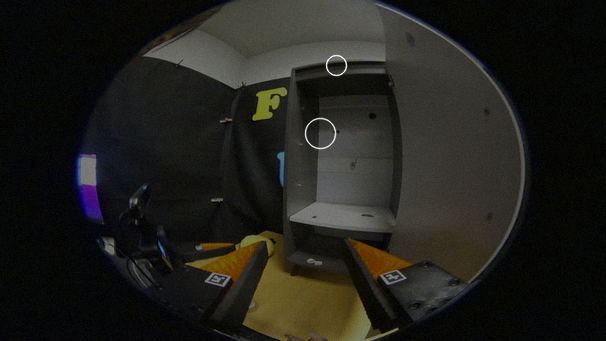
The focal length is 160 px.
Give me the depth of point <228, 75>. Looks like 103.7 centimetres.
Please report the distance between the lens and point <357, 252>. I'd say 11.1 centimetres.
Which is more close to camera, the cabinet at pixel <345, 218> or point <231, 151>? The closer one is the cabinet at pixel <345, 218>.
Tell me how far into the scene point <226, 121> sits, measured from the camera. Close to 102.9 centimetres.
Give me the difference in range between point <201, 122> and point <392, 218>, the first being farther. Approximately 43.3 centimetres.
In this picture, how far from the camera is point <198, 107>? I'd say 80.7 centimetres.
